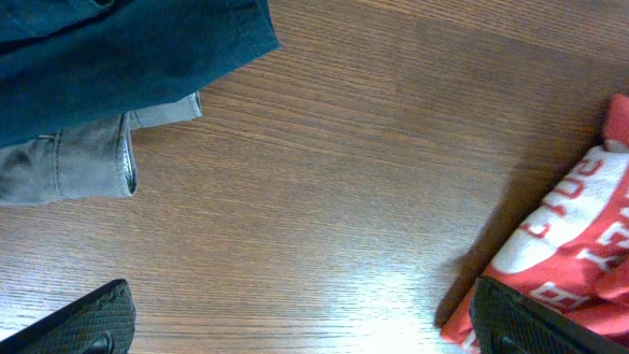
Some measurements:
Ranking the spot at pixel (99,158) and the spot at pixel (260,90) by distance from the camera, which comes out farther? the spot at pixel (260,90)
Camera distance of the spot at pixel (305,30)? 8.9 inches
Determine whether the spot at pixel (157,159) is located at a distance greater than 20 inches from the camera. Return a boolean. false
